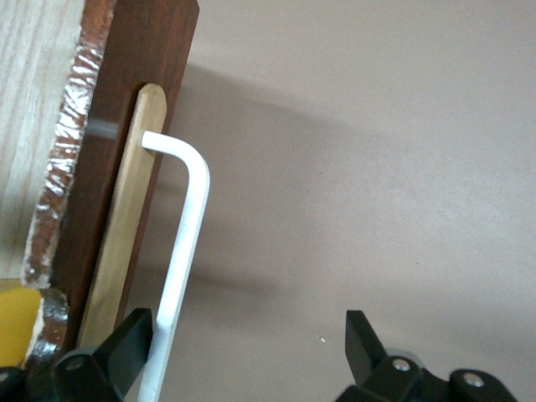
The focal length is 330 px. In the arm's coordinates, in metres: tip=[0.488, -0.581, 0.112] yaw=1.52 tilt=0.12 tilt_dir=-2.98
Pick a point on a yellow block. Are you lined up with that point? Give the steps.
Yellow block: pixel (19, 301)
Spot straight below the gripper: (263, 279)
Error right in the picture: about -0.101 m
Error up in the picture: about 0.020 m (measured parallel to the ground, though from here the point appears below the landing spot)
Picture right, in the arm's axes = (cos(yaw), sin(yaw)) = (cos(1.52), sin(1.52)) = (0.051, 0.999)
Picture up, in the arm's axes = (-sin(yaw), cos(yaw)) = (-0.999, 0.051)
Move = error right * picture right + error up * picture up = -0.101 * (0.051, 0.999) + 0.020 * (-0.999, 0.051) = (-0.025, -0.100) m
Target = tip + move = (0.488, -0.581) + (-0.025, -0.100) = (0.463, -0.681) m
Distance to move = sqrt((-0.025)^2 + (-0.100)^2) = 0.103 m
Lined up (within 0.02 m)? 0.103 >= 0.02, so no
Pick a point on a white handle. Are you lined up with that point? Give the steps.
White handle: pixel (170, 146)
Spot straight below the gripper: (263, 279)
Error right in the picture: about -0.029 m
Error up in the picture: about 0.087 m
Picture right, in the arm's axes = (cos(yaw), sin(yaw)) = (cos(1.52), sin(1.52)) = (0.051, 0.999)
Picture up, in the arm's axes = (-sin(yaw), cos(yaw)) = (-0.999, 0.051)
Move = error right * picture right + error up * picture up = -0.029 * (0.051, 0.999) + 0.087 * (-0.999, 0.051) = (-0.088, -0.025) m
Target = tip + move = (0.488, -0.581) + (-0.088, -0.025) = (0.400, -0.606) m
Distance to move = sqrt((-0.088)^2 + (-0.025)^2) = 0.091 m
Lined up (within 0.02 m)? 0.091 >= 0.02, so no
